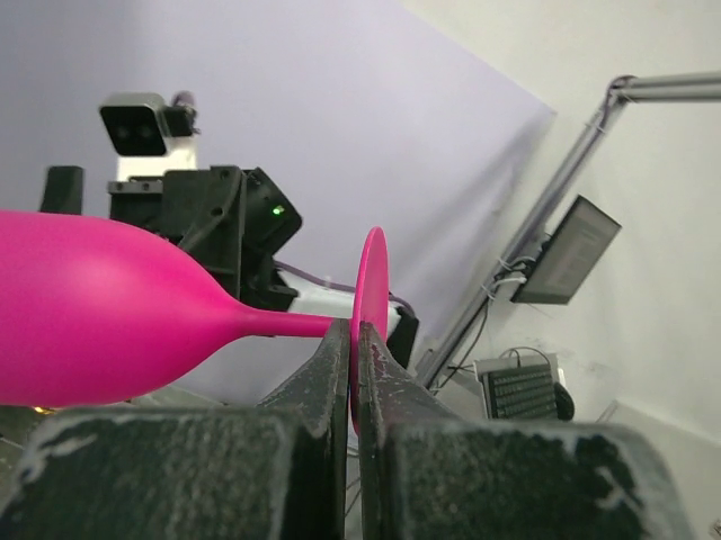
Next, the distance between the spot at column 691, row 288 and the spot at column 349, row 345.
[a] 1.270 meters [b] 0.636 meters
[a] 1.270 meters
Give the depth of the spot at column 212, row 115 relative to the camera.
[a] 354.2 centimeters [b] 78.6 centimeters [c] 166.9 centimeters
[b] 78.6 centimeters
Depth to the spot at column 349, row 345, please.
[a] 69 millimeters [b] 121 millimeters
[b] 121 millimeters
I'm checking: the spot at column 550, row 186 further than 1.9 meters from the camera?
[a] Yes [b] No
[b] No
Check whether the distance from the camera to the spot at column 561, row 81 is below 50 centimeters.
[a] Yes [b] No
[b] No
